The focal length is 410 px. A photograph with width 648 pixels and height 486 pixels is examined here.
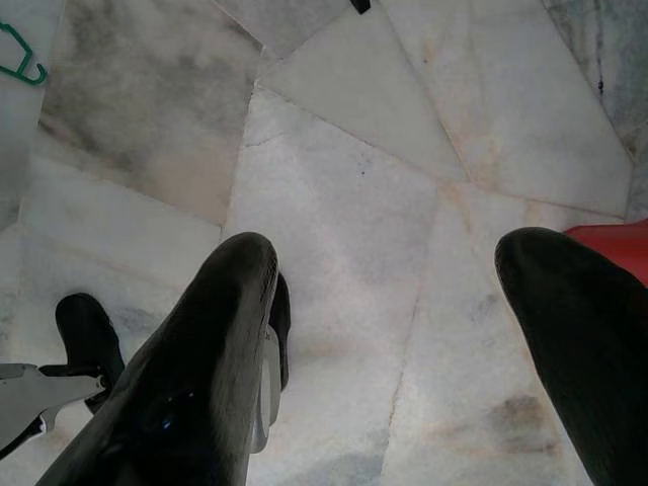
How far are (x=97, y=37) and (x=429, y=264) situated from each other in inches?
23.22

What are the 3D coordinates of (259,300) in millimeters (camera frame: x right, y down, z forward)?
(-14, 13, 83)

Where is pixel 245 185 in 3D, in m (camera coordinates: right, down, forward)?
(-0.120, -0.076, 0.605)

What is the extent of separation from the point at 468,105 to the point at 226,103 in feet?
1.193

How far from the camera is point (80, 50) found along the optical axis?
57.7 centimetres

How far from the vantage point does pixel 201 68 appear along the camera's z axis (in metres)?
0.590

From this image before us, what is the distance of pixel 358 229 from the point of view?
61.9 cm

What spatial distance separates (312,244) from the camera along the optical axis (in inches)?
24.26

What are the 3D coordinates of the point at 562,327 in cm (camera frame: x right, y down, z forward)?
(4.4, 1.7, 7.5)

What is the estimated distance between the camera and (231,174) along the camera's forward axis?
1.976 ft

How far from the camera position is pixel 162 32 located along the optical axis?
22.97 inches

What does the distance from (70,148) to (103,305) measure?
0.234 meters

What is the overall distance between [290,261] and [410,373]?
25.8 cm

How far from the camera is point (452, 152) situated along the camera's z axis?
0.621m

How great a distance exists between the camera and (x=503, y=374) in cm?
65.0

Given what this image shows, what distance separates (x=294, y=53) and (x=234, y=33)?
90mm

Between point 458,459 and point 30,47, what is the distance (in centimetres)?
89.5

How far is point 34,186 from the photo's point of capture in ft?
1.917
